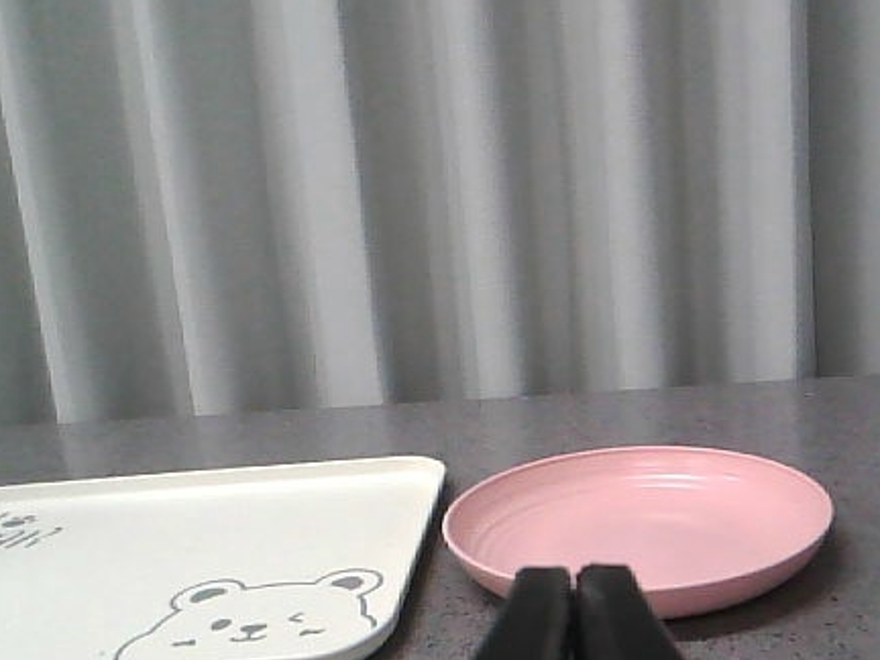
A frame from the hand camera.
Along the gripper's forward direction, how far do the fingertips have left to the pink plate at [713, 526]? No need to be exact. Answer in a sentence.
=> The forward distance from the fingertips along the gripper's axis to the pink plate at [713, 526] is 0.37 m.
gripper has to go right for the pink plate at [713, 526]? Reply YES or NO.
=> YES.
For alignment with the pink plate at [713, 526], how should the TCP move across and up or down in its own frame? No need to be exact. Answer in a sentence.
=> Aligning the claw with the pink plate at [713, 526] in the gripper's own frame takes 0.08 m right and 0.19 m down.
